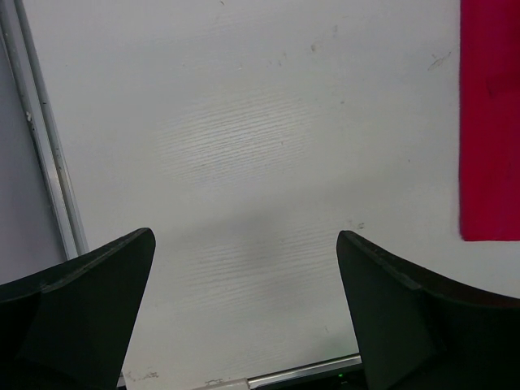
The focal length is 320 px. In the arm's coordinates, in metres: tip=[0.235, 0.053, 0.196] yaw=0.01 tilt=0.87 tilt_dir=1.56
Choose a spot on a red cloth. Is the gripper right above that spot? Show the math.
Red cloth: pixel (490, 22)
Spot straight below the gripper: (247, 213)
Gap right in the image ≈ 0.246 m
Gap up in the image ≈ 0.195 m
Image right, in the arm's axes = (cos(yaw), sin(yaw)) = (cos(0.01), sin(0.01)) = (1.000, 0.010)
Image up, in the arm's axes = (-sin(yaw), cos(yaw)) = (-0.010, 1.000)
Move = gap right × image right + gap up × image up = 0.246 × (1.000, 0.010) + 0.195 × (-0.010, 1.000) = (0.244, 0.197) m
New position = tip + move = (0.235, 0.053) + (0.244, 0.197) = (0.479, 0.250) m
Length of the move = √(0.244² + 0.197²) = 0.314 m
Lined up (within 0.02 m)? 0.314 ≥ 0.02, so no
